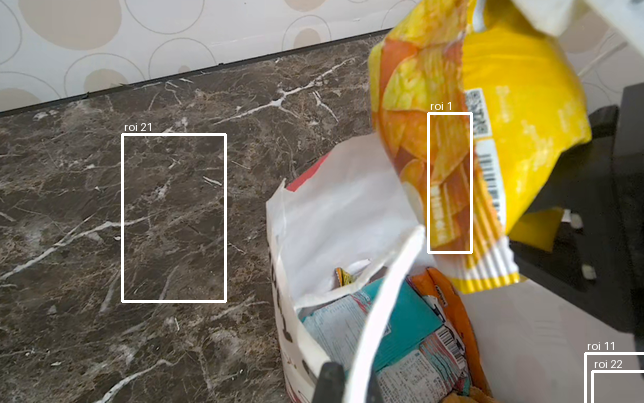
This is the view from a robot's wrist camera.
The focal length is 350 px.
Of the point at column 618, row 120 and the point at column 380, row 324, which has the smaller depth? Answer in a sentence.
I'd say the point at column 380, row 324.
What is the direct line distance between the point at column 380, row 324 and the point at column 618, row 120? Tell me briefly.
Around 11.0 centimetres, point to point.
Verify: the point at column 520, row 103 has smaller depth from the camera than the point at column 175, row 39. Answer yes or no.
Yes.
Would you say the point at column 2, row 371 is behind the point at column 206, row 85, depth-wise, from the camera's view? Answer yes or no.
No.
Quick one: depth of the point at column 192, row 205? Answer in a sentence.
It's 44.6 centimetres away.
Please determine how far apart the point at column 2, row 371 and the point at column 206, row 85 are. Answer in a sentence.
They're about 38.6 centimetres apart.
